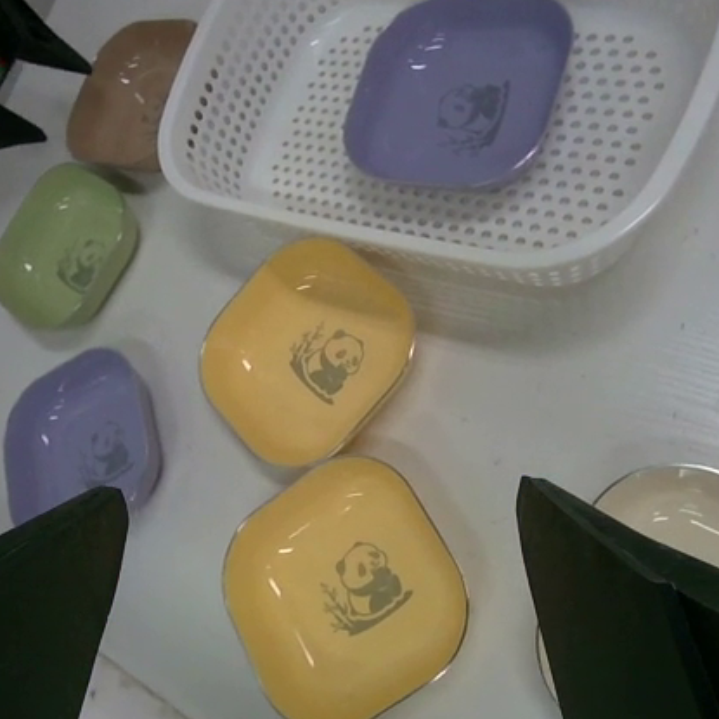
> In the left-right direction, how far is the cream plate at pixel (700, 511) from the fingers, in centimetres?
right by 19 centimetres
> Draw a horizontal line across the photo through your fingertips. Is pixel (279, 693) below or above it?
below
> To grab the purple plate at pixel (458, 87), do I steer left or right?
right
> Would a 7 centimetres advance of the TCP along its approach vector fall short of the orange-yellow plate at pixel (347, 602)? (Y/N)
Y
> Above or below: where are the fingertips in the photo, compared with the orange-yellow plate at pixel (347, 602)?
above
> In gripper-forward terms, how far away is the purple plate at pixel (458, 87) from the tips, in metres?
0.39 metres
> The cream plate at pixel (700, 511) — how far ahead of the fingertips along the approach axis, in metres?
0.11 metres
